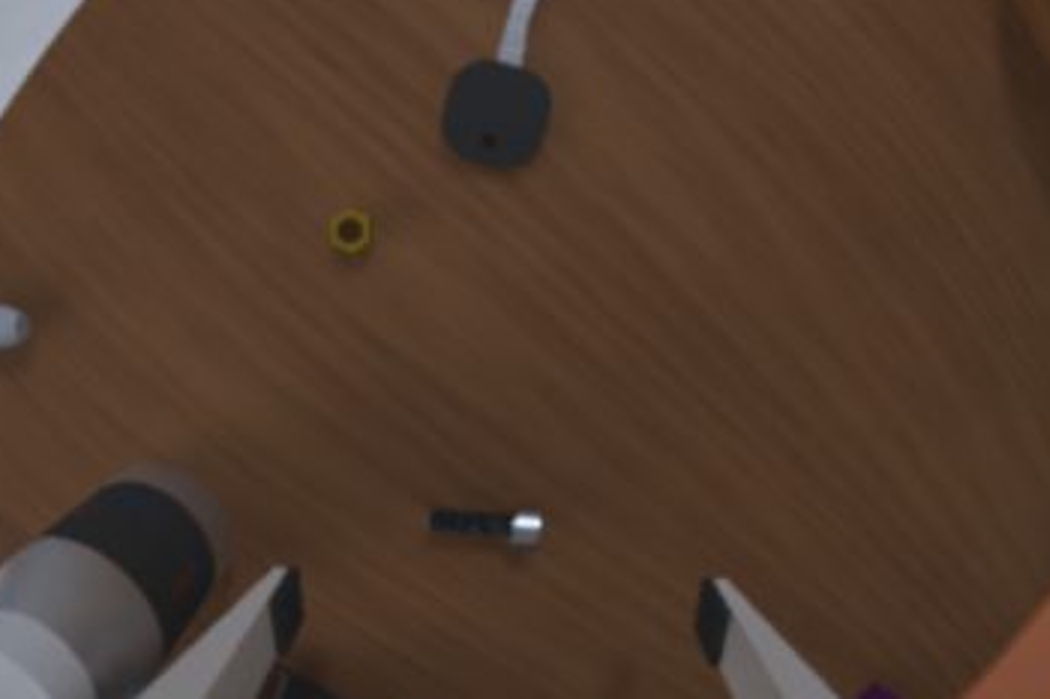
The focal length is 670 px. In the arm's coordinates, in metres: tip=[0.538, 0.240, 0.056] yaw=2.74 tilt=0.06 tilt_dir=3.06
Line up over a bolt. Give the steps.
Bolt: pixel (493, 523)
Spot straight below the gripper: (492, 526)
Gap right in the image: about 0.000 m
Gap up in the image: about 0.005 m
Image right, in the arm's axes = (cos(yaw), sin(yaw)) = (cos(2.74), sin(2.74)) = (-0.920, 0.391)
Image up, in the arm's axes = (-sin(yaw), cos(yaw)) = (-0.391, -0.920)
Move = gap right * image right + gap up * image up = 0.000 * (-0.920, 0.391) + 0.005 * (-0.391, -0.920) = (-0.002, -0.005) m
Target = tip + move = (0.538, 0.240) + (-0.002, -0.005) = (0.536, 0.235) m
Length of the move = sqrt((-0.002)^2 + (-0.005)^2) = 0.005 m
Lined up to begin with (within 0.02 m)? 0.005 < 0.02, so yes
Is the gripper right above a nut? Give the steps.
Nut: pixel (337, 229)
Spot straight below the gripper: (492, 526)
Gap right in the image: about -0.041 m
Gap up in the image: about 0.081 m
Image right, in the arm's axes = (cos(yaw), sin(yaw)) = (cos(2.74), sin(2.74)) = (-0.920, 0.391)
Image up, in the arm's axes = (-sin(yaw), cos(yaw)) = (-0.391, -0.920)
Move = gap right * image right + gap up * image up = -0.041 * (-0.920, 0.391) + 0.081 * (-0.391, -0.920) = (0.006, -0.091) m
Target = tip + move = (0.538, 0.240) + (0.006, -0.091) = (0.544, 0.149) m
Length of the move = sqrt(0.006^2 + (-0.091)^2) = 0.091 m
Lined up (within 0.02 m)? 0.091 >= 0.02, so no
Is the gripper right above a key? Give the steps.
Key: pixel (502, 94)
Spot straight below the gripper: (492, 526)
Gap right in the image: about -0.001 m
Gap up in the image: about 0.117 m
Image right, in the arm's axes = (cos(yaw), sin(yaw)) = (cos(2.74), sin(2.74)) = (-0.920, 0.391)
Image up, in the arm's axes = (-sin(yaw), cos(yaw)) = (-0.391, -0.920)
Move = gap right * image right + gap up * image up = -0.001 * (-0.920, 0.391) + 0.117 * (-0.391, -0.920) = (-0.045, -0.108) m
Target = tip + move = (0.538, 0.240) + (-0.045, -0.108) = (0.493, 0.132) m
Length of the move = sqrt((-0.045)^2 + (-0.108)^2) = 0.117 m
Lined up (within 0.02 m)? 0.117 >= 0.02, so no
